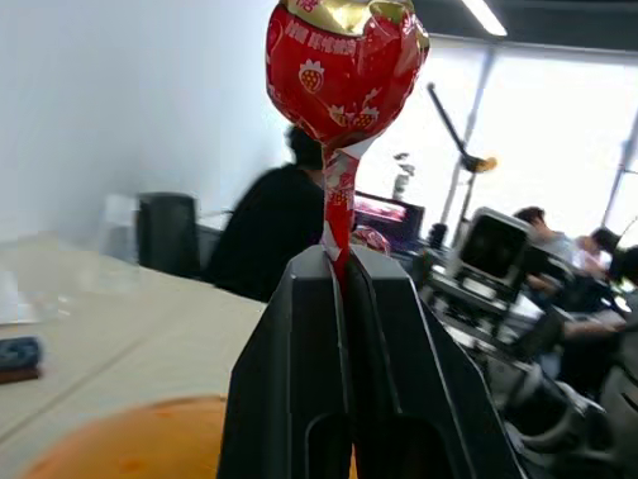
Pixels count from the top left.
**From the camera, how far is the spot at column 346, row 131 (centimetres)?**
9.0 cm.

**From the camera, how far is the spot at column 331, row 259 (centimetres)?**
8.8 cm.

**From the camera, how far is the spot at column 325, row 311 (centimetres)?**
7.0 cm.

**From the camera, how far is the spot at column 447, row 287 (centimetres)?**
34.0 cm.

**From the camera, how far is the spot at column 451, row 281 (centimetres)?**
34.1 cm.

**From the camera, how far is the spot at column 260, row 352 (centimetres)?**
6.7 cm.

